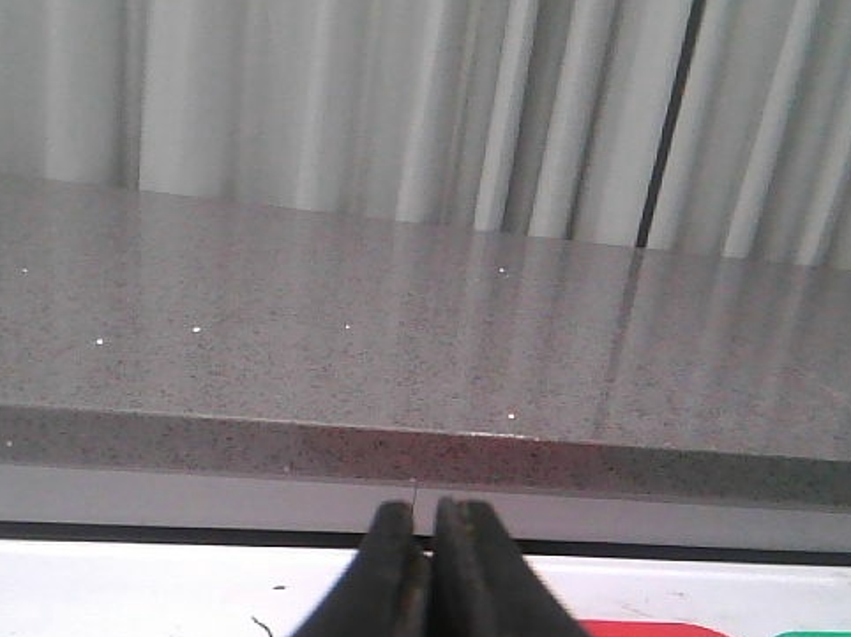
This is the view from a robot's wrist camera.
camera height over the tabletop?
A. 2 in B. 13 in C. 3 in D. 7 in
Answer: B
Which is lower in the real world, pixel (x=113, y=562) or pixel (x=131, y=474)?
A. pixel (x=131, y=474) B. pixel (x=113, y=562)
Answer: B
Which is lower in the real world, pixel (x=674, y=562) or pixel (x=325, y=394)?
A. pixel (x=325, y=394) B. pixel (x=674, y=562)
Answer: B
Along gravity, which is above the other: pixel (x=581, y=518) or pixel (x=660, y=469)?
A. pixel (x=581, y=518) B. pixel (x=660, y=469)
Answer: B
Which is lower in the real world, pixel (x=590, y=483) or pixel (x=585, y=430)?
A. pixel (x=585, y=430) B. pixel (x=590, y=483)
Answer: B
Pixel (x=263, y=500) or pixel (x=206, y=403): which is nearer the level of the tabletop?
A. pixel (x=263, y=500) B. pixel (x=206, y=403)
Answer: A
